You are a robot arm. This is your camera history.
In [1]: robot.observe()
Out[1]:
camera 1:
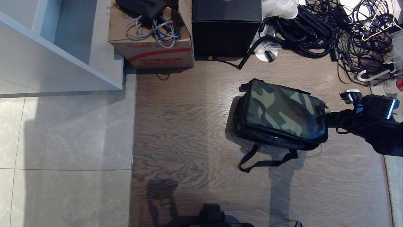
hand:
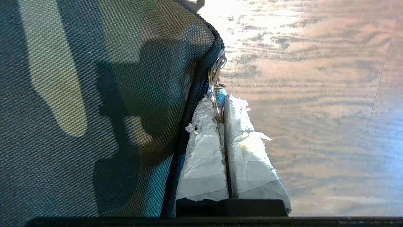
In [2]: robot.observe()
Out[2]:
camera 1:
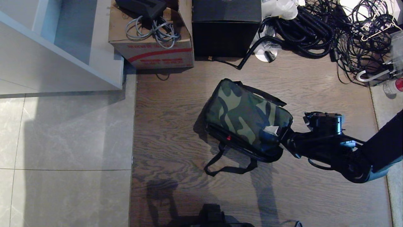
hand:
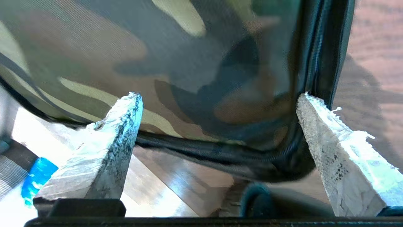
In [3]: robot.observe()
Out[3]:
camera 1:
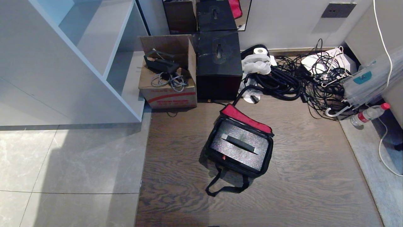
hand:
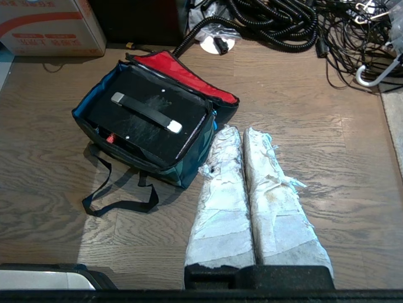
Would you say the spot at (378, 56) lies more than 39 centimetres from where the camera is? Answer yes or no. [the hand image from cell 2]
no
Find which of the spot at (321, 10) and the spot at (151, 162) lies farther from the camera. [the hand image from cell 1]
the spot at (321, 10)
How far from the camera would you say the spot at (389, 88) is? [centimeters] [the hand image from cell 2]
approx. 22.7 centimetres
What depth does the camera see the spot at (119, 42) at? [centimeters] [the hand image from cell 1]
approx. 17.7 centimetres
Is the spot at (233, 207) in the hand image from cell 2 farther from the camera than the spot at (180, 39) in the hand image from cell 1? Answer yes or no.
yes
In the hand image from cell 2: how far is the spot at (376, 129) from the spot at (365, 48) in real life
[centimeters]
approx. 11.8 centimetres
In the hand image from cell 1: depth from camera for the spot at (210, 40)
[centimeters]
approx. 18.2 centimetres
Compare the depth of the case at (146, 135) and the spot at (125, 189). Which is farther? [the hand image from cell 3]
the spot at (125, 189)
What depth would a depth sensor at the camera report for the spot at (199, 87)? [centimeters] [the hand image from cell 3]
approx. 76.2 centimetres
